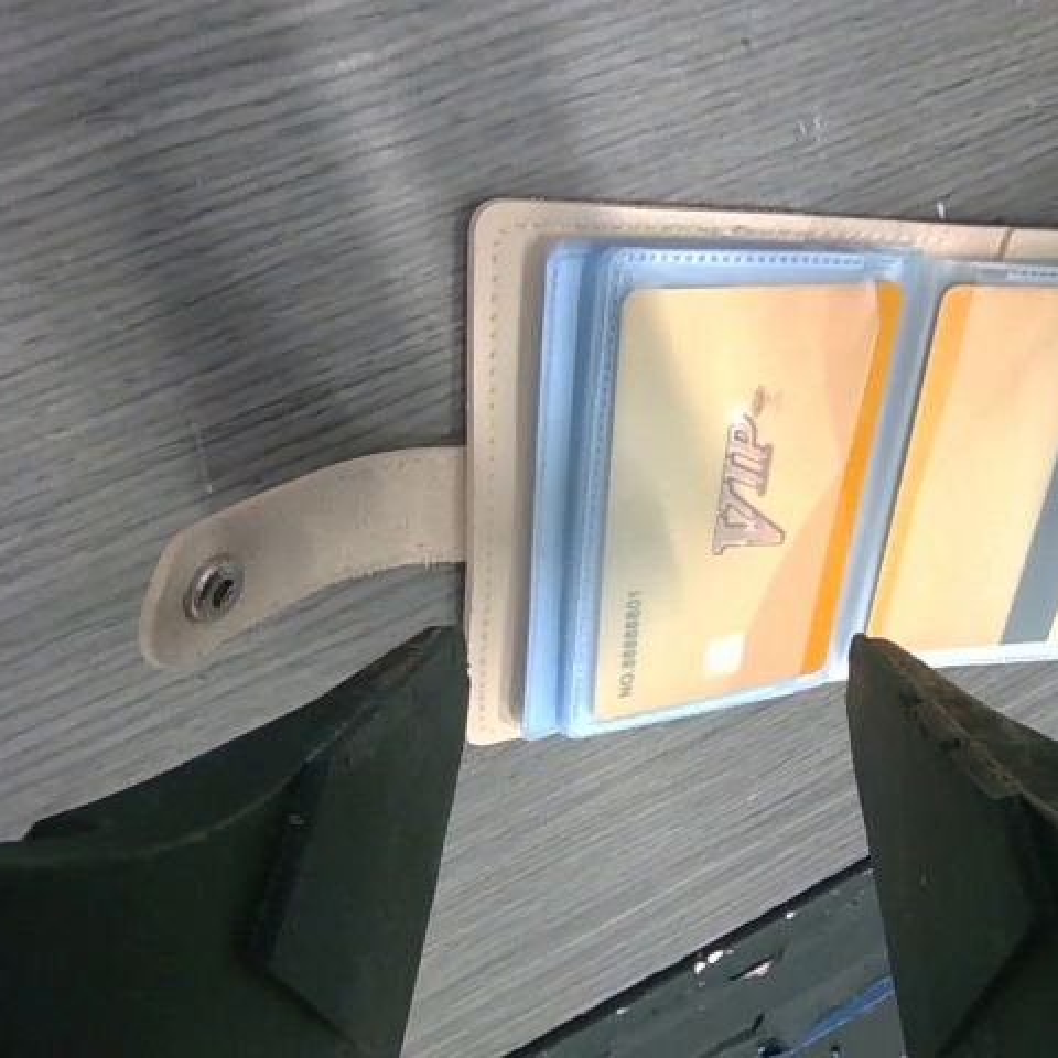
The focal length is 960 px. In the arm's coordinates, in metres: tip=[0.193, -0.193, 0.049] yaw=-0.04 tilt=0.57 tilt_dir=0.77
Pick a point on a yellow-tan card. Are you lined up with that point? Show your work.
Yellow-tan card: at (750, 362)
Where the gripper would land: (590, 570)
Gap right in the picture ≈ 0.030 m
Gap up in the picture ≈ 0.035 m
Picture right, in the arm's axes = (cos(yaw), sin(yaw)) = (cos(-0.04), sin(-0.04)) = (0.999, -0.040)
Picture up, in the arm's axes = (-sin(yaw), cos(yaw)) = (0.040, 0.999)
Move = gap right * picture right + gap up * picture up = 0.030 * (0.999, -0.040) + 0.035 * (0.040, 0.999) = (0.031, 0.034) m
Target = tip + move = (0.193, -0.193) + (0.031, 0.034) = (0.224, -0.159) m
Length of the move = sqrt(0.031^2 + 0.034^2) = 0.046 m
Lined up (within 0.02 m)? 0.046 >= 0.02, so no
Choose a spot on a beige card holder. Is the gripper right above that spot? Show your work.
Beige card holder: at (433, 505)
Where the gripper would land: (590, 570)
Gap right in the picture ≈ -0.025 m
Gap up in the picture ≈ 0.013 m
Picture right, in the arm's axes = (cos(yaw), sin(yaw)) = (cos(-0.04), sin(-0.04)) = (0.999, -0.040)
Picture up, in the arm's axes = (-sin(yaw), cos(yaw)) = (0.040, 0.999)
Move = gap right * picture right + gap up * picture up = -0.025 * (0.999, -0.040) + 0.013 * (0.040, 0.999) = (-0.024, 0.014) m
Target = tip + move = (0.193, -0.193) + (-0.024, 0.014) = (0.169, -0.179) m
Length of the move = sqrt((-0.024)^2 + 0.014^2) = 0.028 m
Lined up (within 0.02 m)? 0.028 >= 0.02, so no
